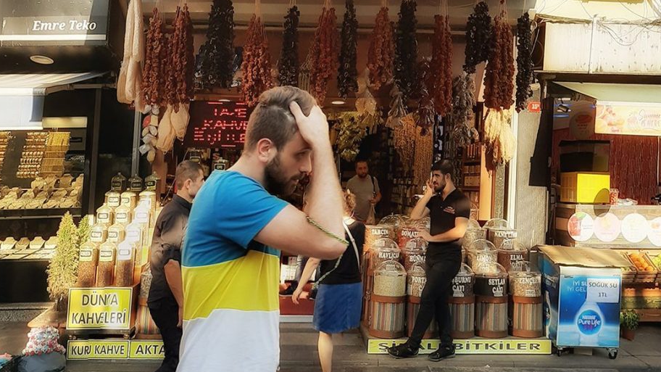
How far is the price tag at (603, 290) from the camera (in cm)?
568.0
